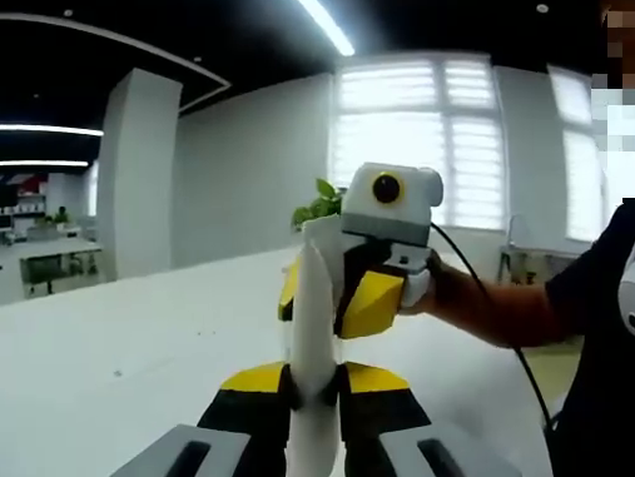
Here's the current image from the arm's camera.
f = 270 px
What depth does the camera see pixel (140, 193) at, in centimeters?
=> Around 225.8 cm.
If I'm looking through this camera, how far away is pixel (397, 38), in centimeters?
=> About 224.4 cm.
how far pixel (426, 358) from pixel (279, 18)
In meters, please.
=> About 2.723 m.
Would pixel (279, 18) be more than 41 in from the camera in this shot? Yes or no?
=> Yes.
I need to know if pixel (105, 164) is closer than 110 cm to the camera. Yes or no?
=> No.
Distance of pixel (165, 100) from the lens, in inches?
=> About 91.8 in.
